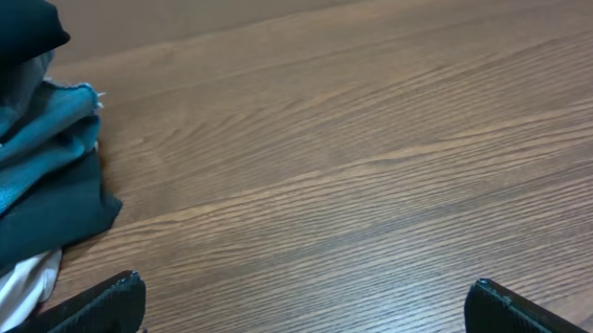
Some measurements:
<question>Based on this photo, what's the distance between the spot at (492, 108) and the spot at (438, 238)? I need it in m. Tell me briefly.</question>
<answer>They're about 0.178 m apart.</answer>
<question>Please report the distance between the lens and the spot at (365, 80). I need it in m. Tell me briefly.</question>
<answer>Looks like 0.412 m.</answer>
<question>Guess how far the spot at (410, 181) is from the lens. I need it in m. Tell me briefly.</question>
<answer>0.291 m, roughly.</answer>
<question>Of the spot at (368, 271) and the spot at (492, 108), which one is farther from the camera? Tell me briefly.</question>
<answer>The spot at (492, 108), it's more distant.</answer>
